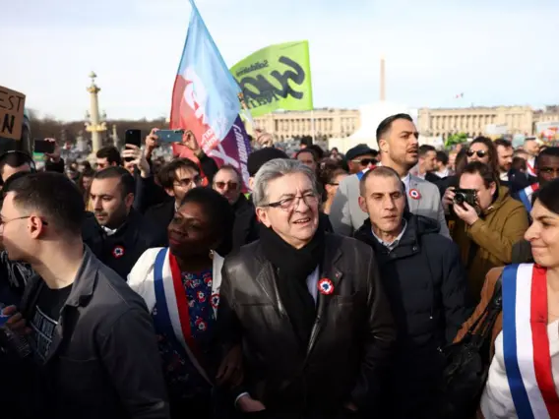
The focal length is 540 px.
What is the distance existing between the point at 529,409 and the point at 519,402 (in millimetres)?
43

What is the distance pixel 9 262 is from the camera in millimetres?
2766

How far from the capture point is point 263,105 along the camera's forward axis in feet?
24.5

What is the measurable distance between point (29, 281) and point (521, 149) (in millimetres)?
12186

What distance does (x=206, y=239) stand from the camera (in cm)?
271

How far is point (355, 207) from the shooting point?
13.3 ft

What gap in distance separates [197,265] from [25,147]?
4247 millimetres

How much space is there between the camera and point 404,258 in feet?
9.86

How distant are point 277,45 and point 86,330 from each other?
20.0 feet

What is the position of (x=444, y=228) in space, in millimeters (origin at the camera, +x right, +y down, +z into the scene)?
(1164, 135, 3806)

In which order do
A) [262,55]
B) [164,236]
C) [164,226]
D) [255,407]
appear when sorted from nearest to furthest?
[255,407] → [164,236] → [164,226] → [262,55]

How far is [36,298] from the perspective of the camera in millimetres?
2183

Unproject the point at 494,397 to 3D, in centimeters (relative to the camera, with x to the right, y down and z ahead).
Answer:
(86, 76, 217)

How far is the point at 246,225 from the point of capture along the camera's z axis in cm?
416

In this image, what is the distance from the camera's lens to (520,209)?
3.78m

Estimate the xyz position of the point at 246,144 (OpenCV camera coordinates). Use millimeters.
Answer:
(-411, -817, 6745)

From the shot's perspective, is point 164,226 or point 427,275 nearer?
point 427,275

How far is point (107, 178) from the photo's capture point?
3.66m

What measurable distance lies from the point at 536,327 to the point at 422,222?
47.5 inches

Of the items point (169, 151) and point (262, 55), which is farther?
point (169, 151)

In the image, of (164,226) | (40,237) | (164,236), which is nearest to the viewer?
(40,237)

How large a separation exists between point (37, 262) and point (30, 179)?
0.32 meters

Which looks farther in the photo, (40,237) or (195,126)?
(195,126)
